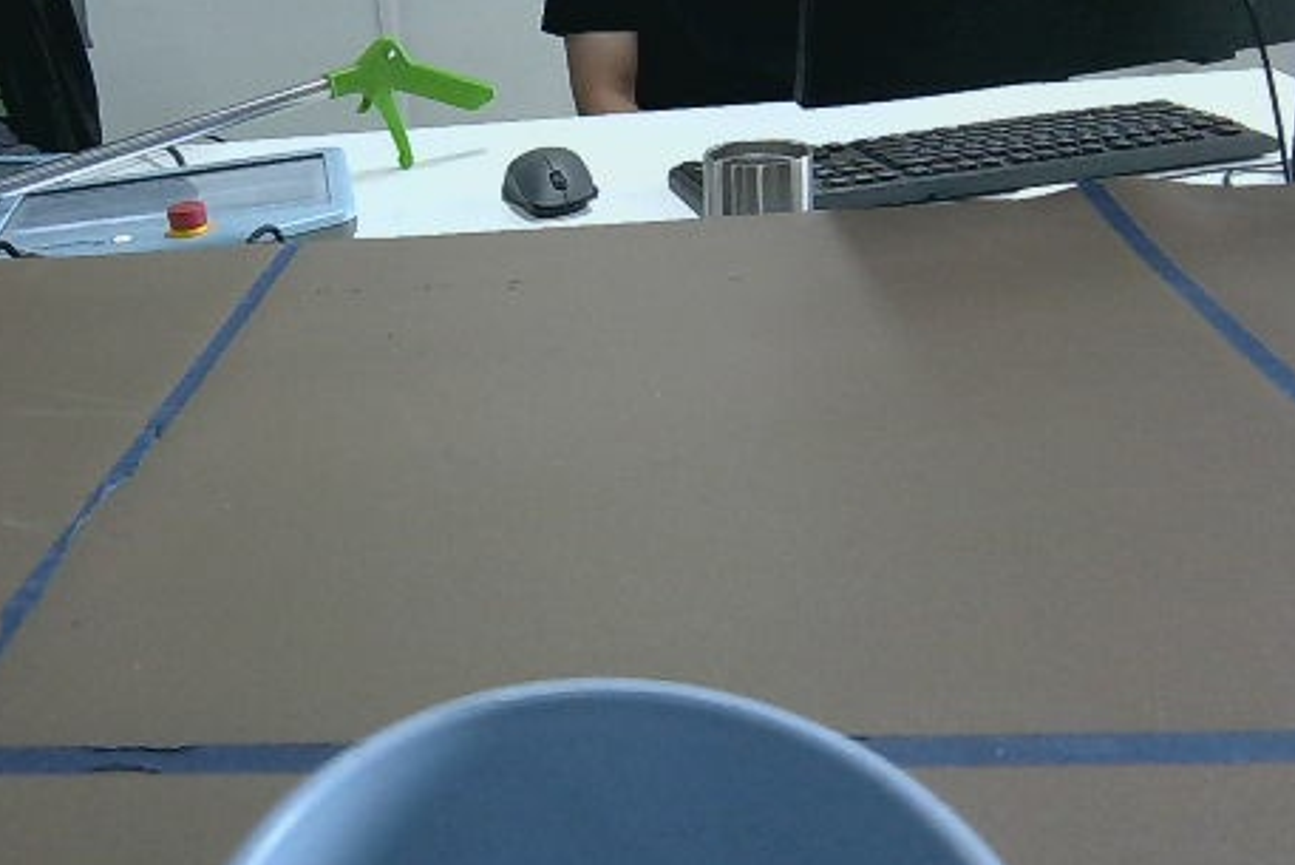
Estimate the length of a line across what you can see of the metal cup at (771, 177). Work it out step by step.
Actual size ≈ 5.6 cm
Opposite edges: (704, 177), (811, 177)
Apparent size = 811 − 704 = 107 px
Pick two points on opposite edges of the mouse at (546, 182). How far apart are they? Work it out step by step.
Actual size ≈ 7.2 cm
Opposite edges: (505, 182), (593, 182)
Apparent size = 593 − 505 = 88 px
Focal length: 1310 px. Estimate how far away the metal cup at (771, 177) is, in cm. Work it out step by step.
Distance = focal length × actual size / apparent size = 1310 × 5.6 / 107 = 68.6 cm
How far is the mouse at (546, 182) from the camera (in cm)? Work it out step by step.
Distance = focal length × actual size / apparent size = 1310 × 7.2 / 88 = 107.2 cm
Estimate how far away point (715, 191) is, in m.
0.699
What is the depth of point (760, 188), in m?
0.686
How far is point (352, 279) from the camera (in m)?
0.629
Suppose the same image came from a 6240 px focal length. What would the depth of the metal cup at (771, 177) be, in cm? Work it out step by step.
Distance = focal length × actual size / apparent size = 6240 × 5.6 / 107 = 326.6 cm
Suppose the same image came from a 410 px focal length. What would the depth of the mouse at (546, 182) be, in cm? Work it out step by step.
Distance = focal length × actual size / apparent size = 410 × 7.2 / 88 = 33.5 cm
